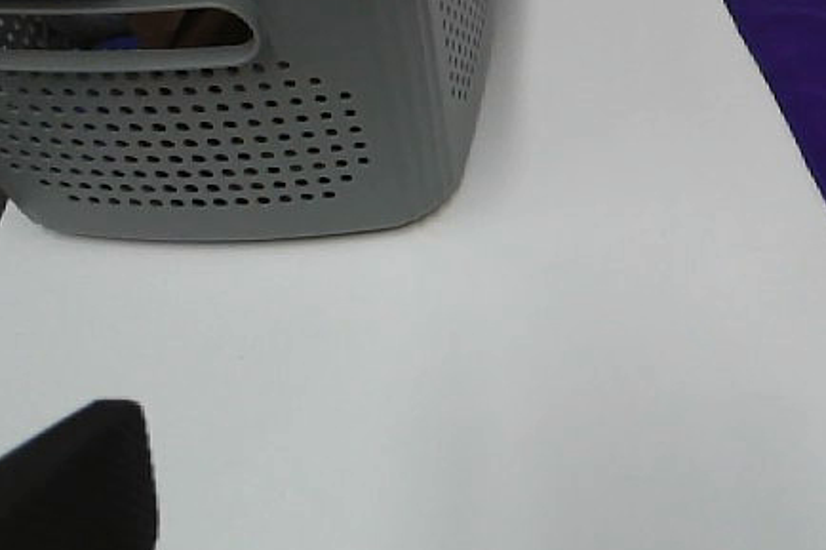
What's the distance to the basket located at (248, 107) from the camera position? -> The depth is 39.5 cm.
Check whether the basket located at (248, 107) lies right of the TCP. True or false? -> false
